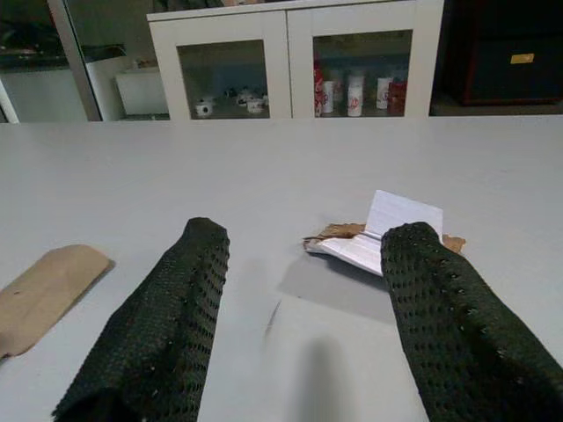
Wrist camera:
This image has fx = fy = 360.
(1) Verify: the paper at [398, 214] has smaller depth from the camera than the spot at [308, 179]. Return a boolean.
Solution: true
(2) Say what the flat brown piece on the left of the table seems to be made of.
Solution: It seems to be made of cardboard or thick brown paper.
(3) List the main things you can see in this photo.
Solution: There are two dark textured gripper fingers, a flat brown piece, a crumpled white and brown piece, a pale tabletop, and a white cabinet with glass doors in view.
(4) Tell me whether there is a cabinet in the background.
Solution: Yes, there is a white cabinet in the background.
